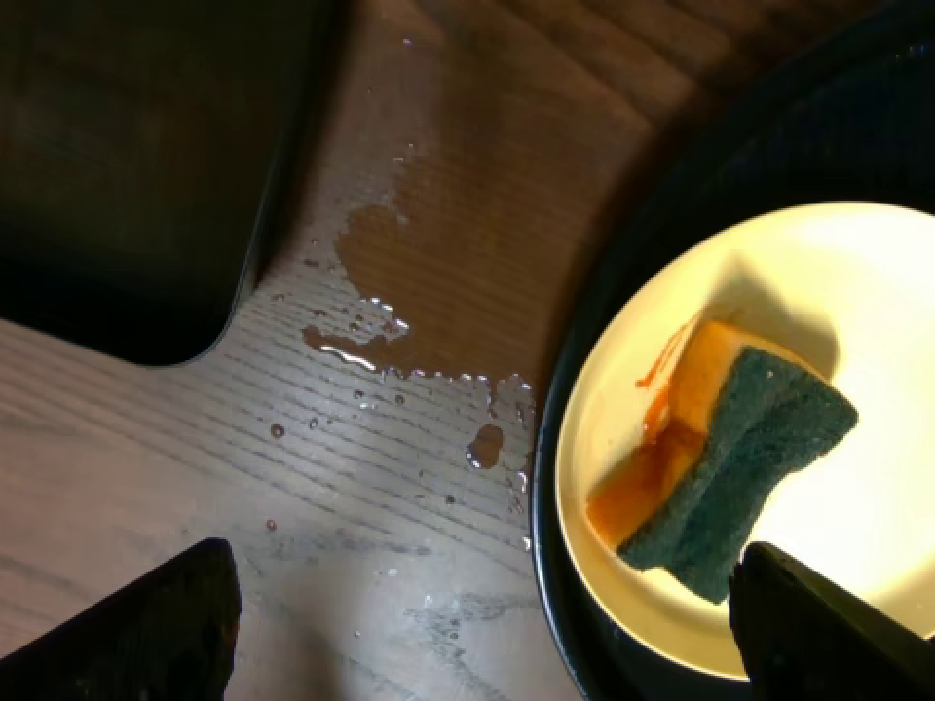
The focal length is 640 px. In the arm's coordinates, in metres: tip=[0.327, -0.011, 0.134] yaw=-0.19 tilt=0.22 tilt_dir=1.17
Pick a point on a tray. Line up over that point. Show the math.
Tray: at (906, 117)
Spot straight below the gripper: (465, 351)
Error right in the picture ~ 0.148 m
Error up in the picture ~ 0.084 m
Picture right, in the arm's axes = (cos(yaw), sin(yaw)) = (cos(-0.19), sin(-0.19)) = (0.982, -0.189)
Picture up, in the arm's axes = (-sin(yaw), cos(yaw)) = (0.189, 0.982)
Move = error right * picture right + error up * picture up = 0.148 * (0.982, -0.189) + 0.084 * (0.189, 0.982) = (0.161, 0.055) m
New position = tip + move = (0.327, -0.011) + (0.161, 0.055) = (0.488, 0.044) m
Length of the move = sqrt(0.161**2 + 0.055**2) = 0.170 m
Already lined up (within 0.02 m)? 0.170 >= 0.02, so no
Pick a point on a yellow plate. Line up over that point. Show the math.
Yellow plate: at (860, 281)
Spot straight below the gripper: (465, 351)
Error right in the picture ~ 0.140 m
Error up in the picture ~ 0.029 m
Picture right, in the arm's axes = (cos(yaw), sin(yaw)) = (cos(-0.19), sin(-0.19)) = (0.982, -0.189)
Picture up, in the arm's axes = (-sin(yaw), cos(yaw)) = (0.189, 0.982)
Move = error right * picture right + error up * picture up = 0.140 * (0.982, -0.189) + 0.029 * (0.189, 0.982) = (0.143, 0.002) m
New position = tip + move = (0.327, -0.011) + (0.143, 0.002) = (0.470, -0.009) m
Length of the move = sqrt(0.143**2 + 0.002**2) = 0.143 m
Already lined up (within 0.02 m)? 0.143 >= 0.02, so no
